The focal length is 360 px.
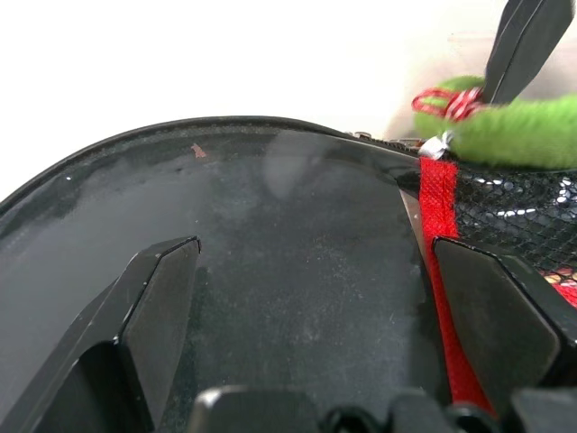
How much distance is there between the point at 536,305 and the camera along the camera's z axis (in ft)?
0.21

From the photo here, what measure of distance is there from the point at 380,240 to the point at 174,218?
2.67 inches

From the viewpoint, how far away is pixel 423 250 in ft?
0.35

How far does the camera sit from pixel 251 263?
4.33 inches

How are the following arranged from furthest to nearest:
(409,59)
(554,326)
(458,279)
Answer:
(409,59), (458,279), (554,326)

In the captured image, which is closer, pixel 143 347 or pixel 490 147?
pixel 143 347

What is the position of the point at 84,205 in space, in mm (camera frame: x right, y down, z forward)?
(-71, -4, 122)

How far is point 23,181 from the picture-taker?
5.92 inches

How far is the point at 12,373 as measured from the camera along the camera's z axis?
96mm

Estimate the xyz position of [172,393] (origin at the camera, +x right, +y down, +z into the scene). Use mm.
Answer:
(-30, 45, 91)

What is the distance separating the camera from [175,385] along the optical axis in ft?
0.30

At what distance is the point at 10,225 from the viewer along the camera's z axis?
120 millimetres

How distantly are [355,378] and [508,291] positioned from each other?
1.73 inches

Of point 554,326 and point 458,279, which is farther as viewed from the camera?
point 458,279

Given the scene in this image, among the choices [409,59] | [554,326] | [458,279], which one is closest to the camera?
[554,326]

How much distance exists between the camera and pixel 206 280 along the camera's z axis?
4.24 inches

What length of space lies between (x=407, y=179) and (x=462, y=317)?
4.7 centimetres

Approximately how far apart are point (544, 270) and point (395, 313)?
44 mm

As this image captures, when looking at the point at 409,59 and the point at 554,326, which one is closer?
the point at 554,326

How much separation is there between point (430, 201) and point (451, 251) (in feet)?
0.07

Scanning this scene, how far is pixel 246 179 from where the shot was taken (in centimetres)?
12.5

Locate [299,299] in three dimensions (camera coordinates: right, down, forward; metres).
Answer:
(0.003, 0.024, 0.104)

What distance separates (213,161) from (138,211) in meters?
0.03
